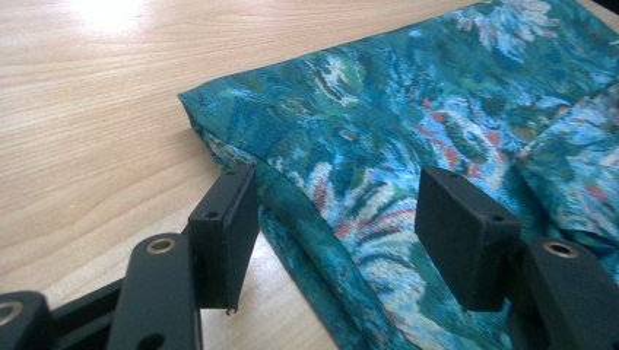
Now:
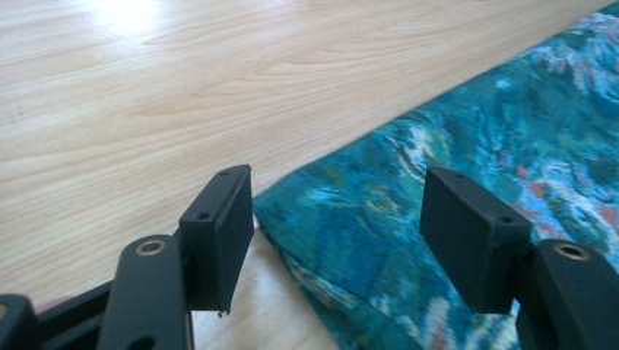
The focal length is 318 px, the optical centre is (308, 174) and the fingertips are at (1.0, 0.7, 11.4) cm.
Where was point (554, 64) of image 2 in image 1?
[462, 23]
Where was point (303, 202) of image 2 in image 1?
[222, 94]
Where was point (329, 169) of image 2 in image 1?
[250, 78]
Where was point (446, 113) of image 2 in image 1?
[361, 49]
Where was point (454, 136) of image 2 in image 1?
[367, 69]
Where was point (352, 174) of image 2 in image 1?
[271, 85]
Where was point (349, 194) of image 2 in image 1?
[266, 98]
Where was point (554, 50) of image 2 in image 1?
[464, 12]
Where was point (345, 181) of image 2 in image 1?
[264, 89]
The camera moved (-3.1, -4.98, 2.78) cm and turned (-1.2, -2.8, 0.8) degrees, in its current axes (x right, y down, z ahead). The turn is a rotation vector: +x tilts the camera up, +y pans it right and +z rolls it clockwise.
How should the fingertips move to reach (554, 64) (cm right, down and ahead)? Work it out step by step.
Same point in image 1: (462, 23)
Lens distortion: small
With the camera's turn undone = (462, 23) rotated by (1.2, 2.8, -0.8) degrees = (481, 8)
Shift in x = 481 - 554 = -73 px
Pixels from centre = 481 - 308 = 173 px
Depth = (focal length * move right - pixels from centre * move ahead) / shift = (318 * (-3.1) - 173 * 2.78) / (-73) = (-985.8 - 480.94) / (-73) = -1466.74 / (-73) = 20.1 cm
Right of the camera ≈ 15.7 cm
Down from the camera ≈ -7.1 cm
From the fingertips = (right, down, depth) - fingertips = (15.7, -7.1, 20.1) - (1.0, 0.7, 11.4) = (14.7, -7.8, 8.7) cm
If I closed now, would that point be between the fingertips? no
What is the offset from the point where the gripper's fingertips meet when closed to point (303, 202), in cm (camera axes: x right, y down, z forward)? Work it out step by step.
Same point in image 1: (222, 94)
Lens distortion: small
With the camera's turn undone = (222, 94) rotated by (1.2, 2.8, -0.8) degrees = (237, 89)
Shift in y = 89 - 202 = -113 px
Pixels from centre = 89 - 174 = -85 px
Depth = (focal length * move down - pixels from centre * move ahead) / shift = (318 * (-4.98) - (-85) * 2.78) / (-113) = (-1583.64 - (-236.3)) / (-113) = -1347.34 / (-113) = 11.9 cm
Right of the camera = (x - centre x) * depth / focal length = (303 - 308) * 11.9 / 318 = -0.2 cm
Down from the camera = (y - centre y) * depth / focal length = (202 - 174) * 11.9 / 318 = 1.0 cm
From the fingertips = (right, down, depth) - fingertips = (-0.2, 1.0, 11.9) - (1.0, 0.7, 11.4) = (-1.2, 0.3, 0.5) cm
If I closed now, would that point be between the fingertips? yes
